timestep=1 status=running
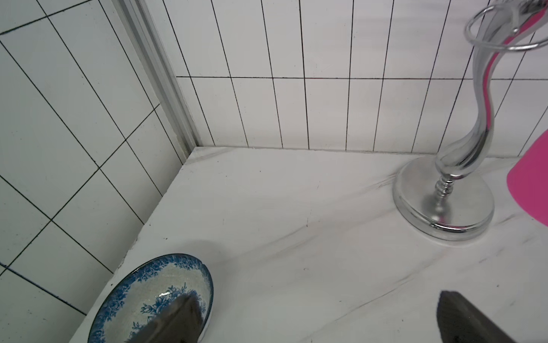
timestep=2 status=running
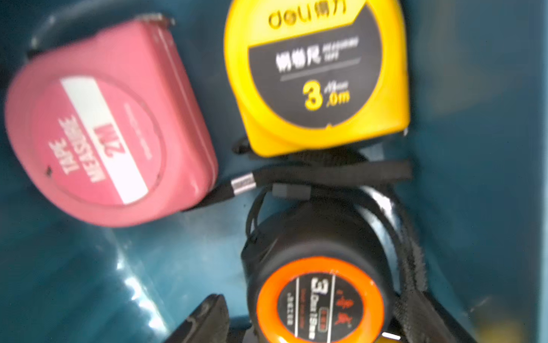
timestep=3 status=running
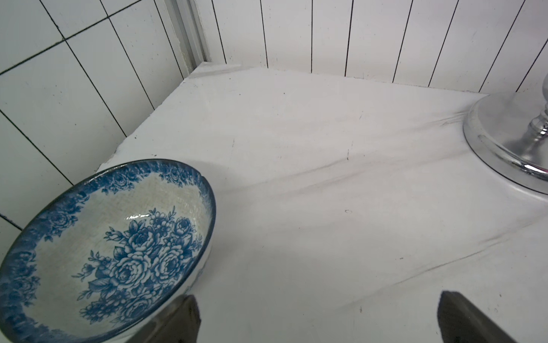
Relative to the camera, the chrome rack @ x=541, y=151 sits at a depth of 219 millimeters.
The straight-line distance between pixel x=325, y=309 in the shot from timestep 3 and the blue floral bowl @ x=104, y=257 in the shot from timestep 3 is 168 millimeters.
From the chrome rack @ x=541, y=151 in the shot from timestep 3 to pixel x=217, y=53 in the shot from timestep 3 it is 419 millimeters.
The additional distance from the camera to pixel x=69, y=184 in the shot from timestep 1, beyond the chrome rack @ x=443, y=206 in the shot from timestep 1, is 53 millimeters.
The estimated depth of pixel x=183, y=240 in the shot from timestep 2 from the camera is 125 millimeters.
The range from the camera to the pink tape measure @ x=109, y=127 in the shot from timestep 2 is 84 millimeters.
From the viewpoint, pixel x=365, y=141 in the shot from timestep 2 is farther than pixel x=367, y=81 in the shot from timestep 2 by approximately 29 millimeters.
